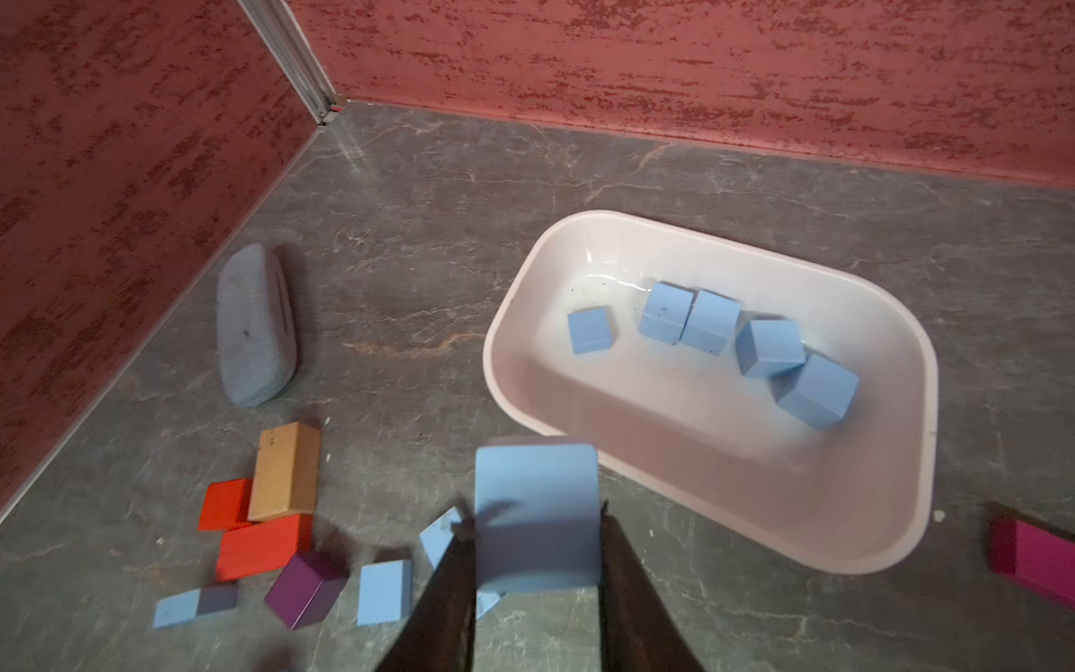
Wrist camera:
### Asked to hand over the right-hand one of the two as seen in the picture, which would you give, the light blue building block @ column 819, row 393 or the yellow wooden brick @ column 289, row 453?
the light blue building block

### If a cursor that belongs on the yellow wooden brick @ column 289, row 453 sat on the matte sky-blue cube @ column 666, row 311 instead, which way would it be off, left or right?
right

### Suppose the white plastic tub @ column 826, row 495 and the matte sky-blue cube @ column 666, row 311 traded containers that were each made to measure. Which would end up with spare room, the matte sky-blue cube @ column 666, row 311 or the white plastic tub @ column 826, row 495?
the matte sky-blue cube

